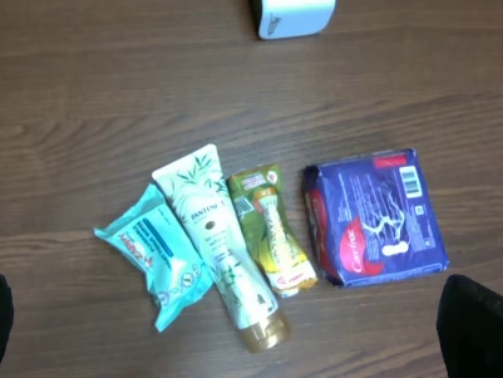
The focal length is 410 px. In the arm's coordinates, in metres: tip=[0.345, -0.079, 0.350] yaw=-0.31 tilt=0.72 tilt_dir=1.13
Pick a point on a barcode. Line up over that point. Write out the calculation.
Barcode: pixel (413, 190)
Going straight down, the gripper lands at: (178, 270)
Gap right in the image ~ 0.242 m
Gap up in the image ~ 0.083 m
Image right, in the arm's axes = (cos(yaw), sin(yaw)) = (cos(-0.31), sin(-0.31)) = (0.952, -0.305)
Image up, in the arm's axes = (-sin(yaw), cos(yaw)) = (0.305, 0.952)
Move = gap right * image right + gap up * image up = 0.242 * (0.952, -0.305) + 0.083 * (0.305, 0.952) = (0.256, 0.005) m
New position = tip + move = (0.345, -0.079) + (0.256, 0.005) = (0.601, -0.074) m
Length of the move = sqrt(0.256**2 + 0.005**2) = 0.256 m
Lined up before the move (within 0.02 m)? 0.256 >= 0.02, so no
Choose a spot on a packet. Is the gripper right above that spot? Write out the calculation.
Packet: pixel (146, 234)
Going straight down, the gripper lands at: (178, 270)
Gap right in the image ~ -0.034 m
Gap up in the image ~ 0.035 m
Image right, in the arm's axes = (cos(yaw), sin(yaw)) = (cos(-0.31), sin(-0.31)) = (0.952, -0.305)
Image up, in the arm's axes = (-sin(yaw), cos(yaw)) = (0.305, 0.952)
Move = gap right * image right + gap up * image up = -0.034 * (0.952, -0.305) + 0.035 * (0.305, 0.952) = (-0.022, 0.044) m
New position = tip + move = (0.345, -0.079) + (-0.022, 0.044) = (0.323, -0.035) m
Length of the move = sqrt((-0.022)**2 + 0.044**2) = 0.049 m
Lined up (within 0.02 m)? 0.049 >= 0.02, so no
